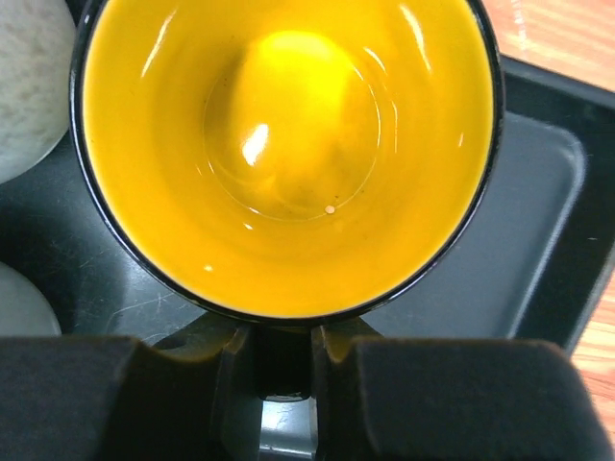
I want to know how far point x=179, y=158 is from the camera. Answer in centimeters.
10.9 centimeters
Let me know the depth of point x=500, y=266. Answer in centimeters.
19.5 centimeters
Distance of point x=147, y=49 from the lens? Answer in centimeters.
9.0 centimeters
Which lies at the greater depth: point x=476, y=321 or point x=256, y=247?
point x=476, y=321
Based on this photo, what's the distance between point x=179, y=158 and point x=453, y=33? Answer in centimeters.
7.8 centimeters
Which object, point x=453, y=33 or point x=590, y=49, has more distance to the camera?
point x=590, y=49
